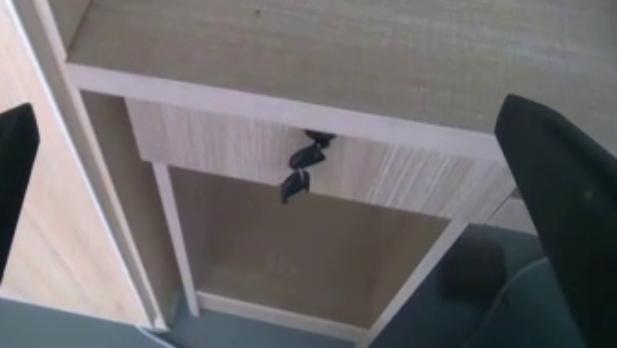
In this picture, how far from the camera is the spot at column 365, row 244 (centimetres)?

100.8 cm.

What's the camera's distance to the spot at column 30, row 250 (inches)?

27.1 in.

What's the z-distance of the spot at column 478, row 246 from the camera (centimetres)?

116.5 cm.

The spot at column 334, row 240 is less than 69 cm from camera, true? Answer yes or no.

No.

